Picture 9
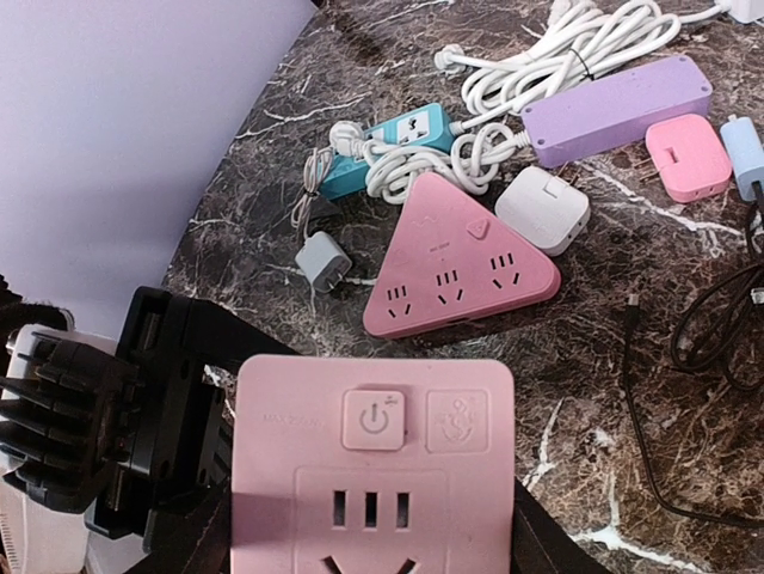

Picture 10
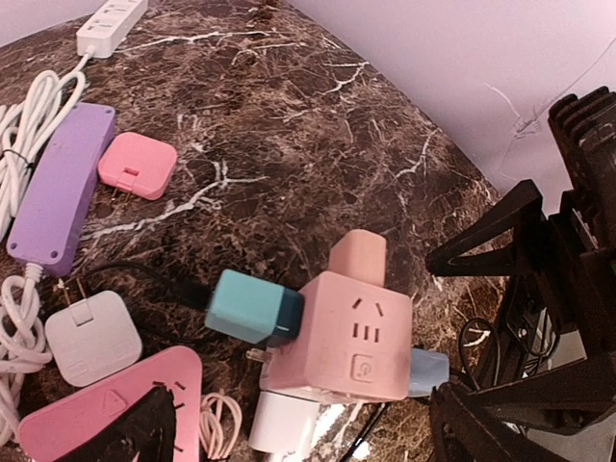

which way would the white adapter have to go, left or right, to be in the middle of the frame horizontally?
right
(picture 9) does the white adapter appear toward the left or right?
right
